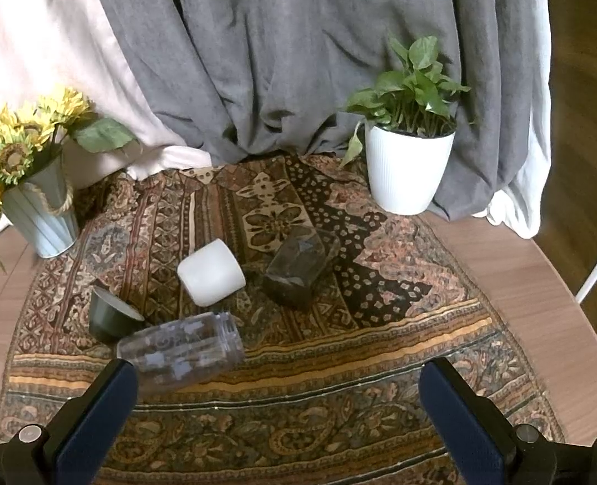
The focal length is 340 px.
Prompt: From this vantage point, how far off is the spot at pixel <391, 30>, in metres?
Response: About 0.442 m

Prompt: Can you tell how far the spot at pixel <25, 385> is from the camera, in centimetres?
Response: About 30.4 cm

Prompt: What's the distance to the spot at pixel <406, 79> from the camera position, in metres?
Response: About 0.390 m

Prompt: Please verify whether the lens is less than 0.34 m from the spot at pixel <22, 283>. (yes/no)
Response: No

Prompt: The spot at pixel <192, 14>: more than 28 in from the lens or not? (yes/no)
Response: No

